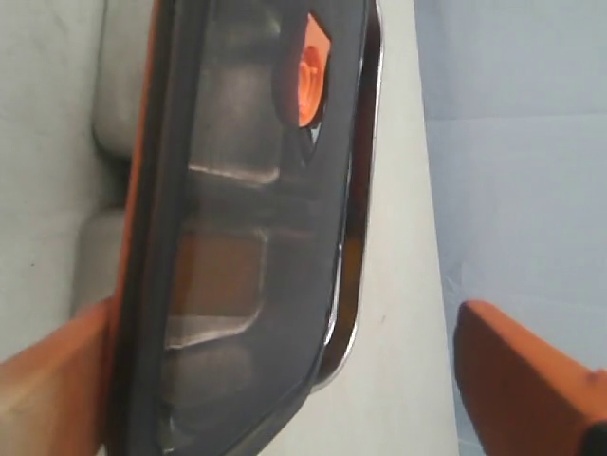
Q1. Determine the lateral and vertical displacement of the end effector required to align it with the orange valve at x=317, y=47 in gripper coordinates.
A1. Move 0.8 centimeters right and 6.7 centimeters up.

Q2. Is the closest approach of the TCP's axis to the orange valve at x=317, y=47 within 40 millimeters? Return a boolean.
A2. False

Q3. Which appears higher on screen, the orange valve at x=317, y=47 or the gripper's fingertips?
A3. The orange valve at x=317, y=47 is higher in the image.

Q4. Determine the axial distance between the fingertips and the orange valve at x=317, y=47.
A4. Looks like 10.4 centimeters.

